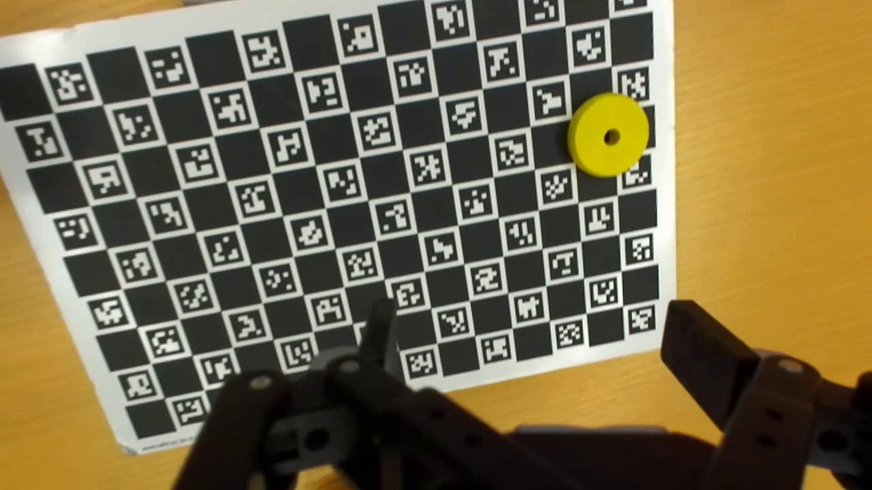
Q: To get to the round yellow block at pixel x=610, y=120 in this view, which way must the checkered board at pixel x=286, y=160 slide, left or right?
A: right
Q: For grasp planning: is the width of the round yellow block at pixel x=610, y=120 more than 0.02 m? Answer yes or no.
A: yes
